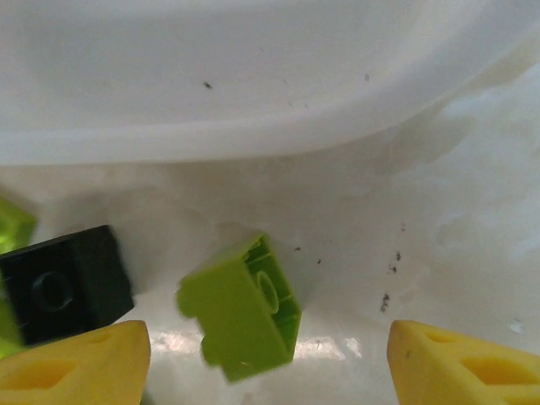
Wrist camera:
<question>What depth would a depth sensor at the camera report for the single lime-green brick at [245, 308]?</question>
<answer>3.4in</answer>
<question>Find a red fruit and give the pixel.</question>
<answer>Not in frame</answer>
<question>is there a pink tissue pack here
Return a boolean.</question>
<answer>False</answer>
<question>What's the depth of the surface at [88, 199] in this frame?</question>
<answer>5.0in</answer>
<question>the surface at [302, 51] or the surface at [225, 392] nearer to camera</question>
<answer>The surface at [302, 51]</answer>
